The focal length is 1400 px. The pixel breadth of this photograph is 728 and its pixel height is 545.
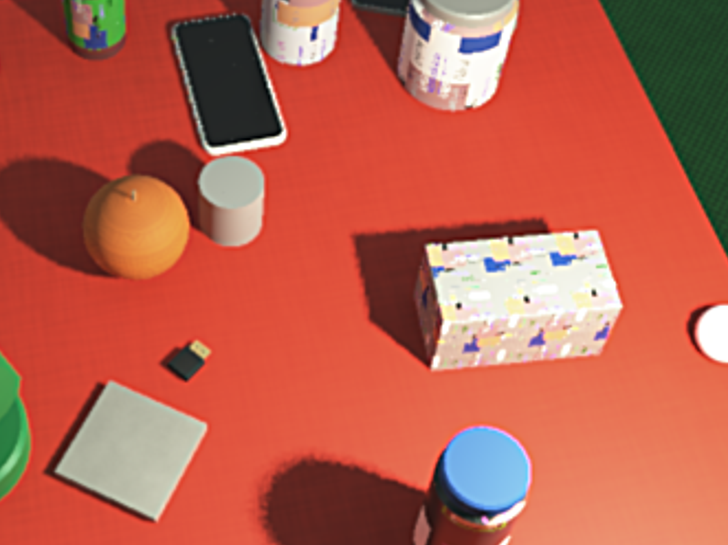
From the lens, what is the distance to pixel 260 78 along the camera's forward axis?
1196 millimetres

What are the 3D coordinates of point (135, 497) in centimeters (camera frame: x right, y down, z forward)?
(-16.0, 15.7, 98.3)

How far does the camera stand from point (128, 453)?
3.281 feet

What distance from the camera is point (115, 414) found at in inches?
39.97

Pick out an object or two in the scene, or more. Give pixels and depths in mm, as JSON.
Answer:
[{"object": "phone", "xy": [227, 84], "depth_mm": 1189}, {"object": "jar", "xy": [458, 27], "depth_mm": 1119}, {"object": "cylinder", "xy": [232, 201], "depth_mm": 1070}]

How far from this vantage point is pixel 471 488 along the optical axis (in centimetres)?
88.0

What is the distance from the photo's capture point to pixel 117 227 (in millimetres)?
1029

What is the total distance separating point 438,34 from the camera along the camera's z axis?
1.13 metres

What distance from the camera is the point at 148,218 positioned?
1032 mm

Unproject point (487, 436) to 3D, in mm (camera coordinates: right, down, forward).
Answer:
(77, 102, 900)

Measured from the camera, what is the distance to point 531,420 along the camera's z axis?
1.06 m
